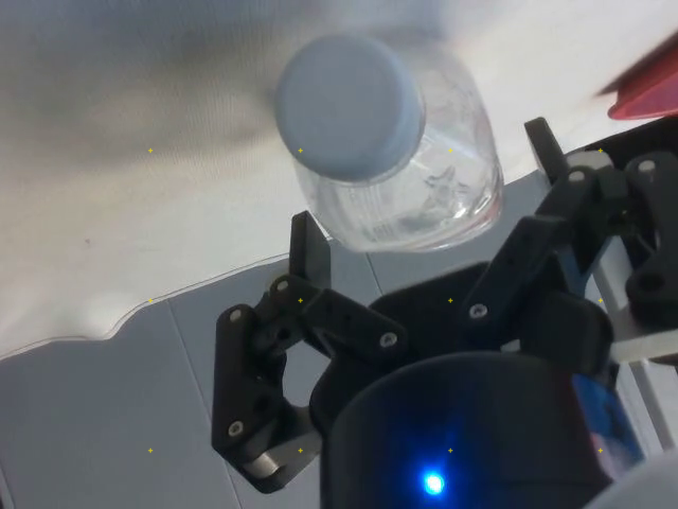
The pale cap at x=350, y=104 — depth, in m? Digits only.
0.142
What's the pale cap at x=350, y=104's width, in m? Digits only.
0.032
